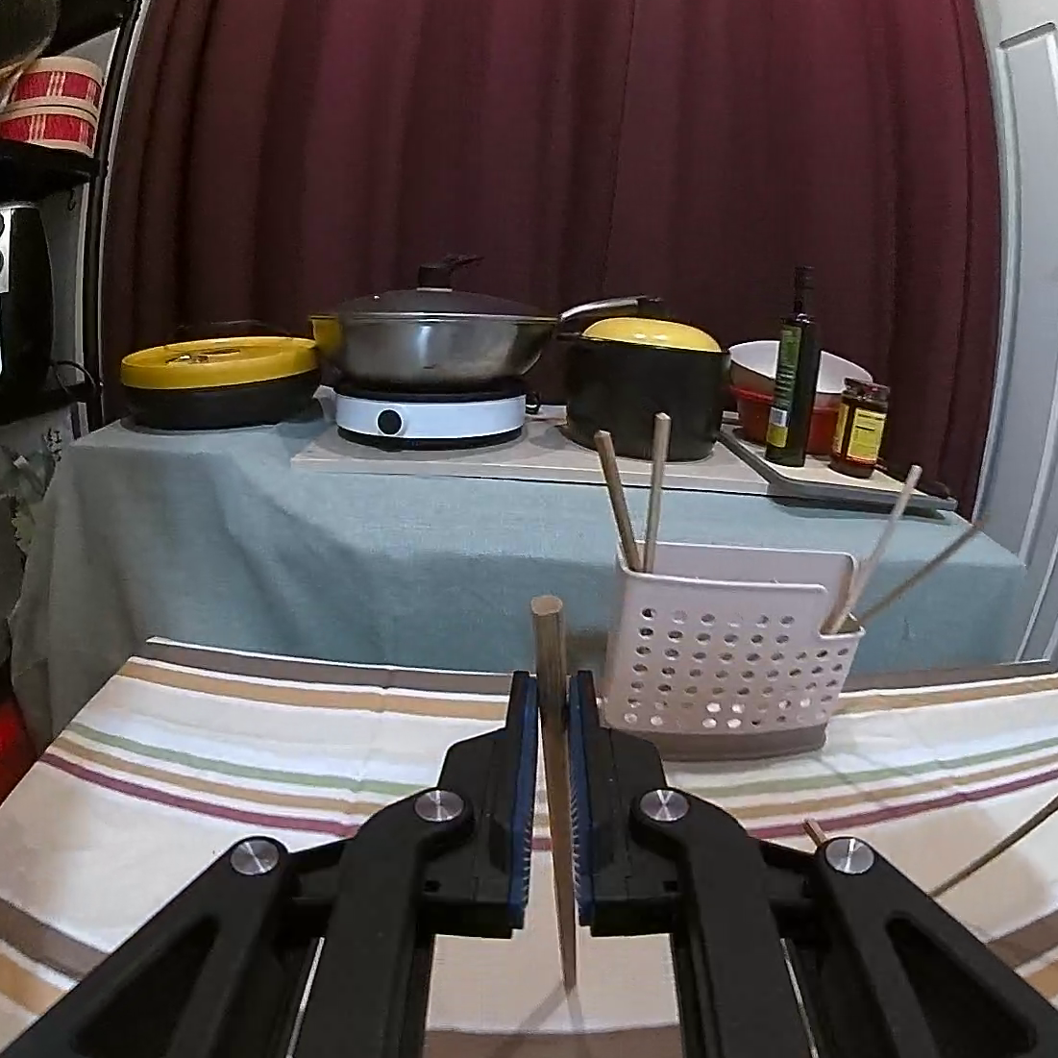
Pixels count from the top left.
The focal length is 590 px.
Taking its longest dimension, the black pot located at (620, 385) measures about 20.5 centimeters.
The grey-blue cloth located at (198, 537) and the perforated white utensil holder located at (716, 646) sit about 55.1 centimeters from each other.
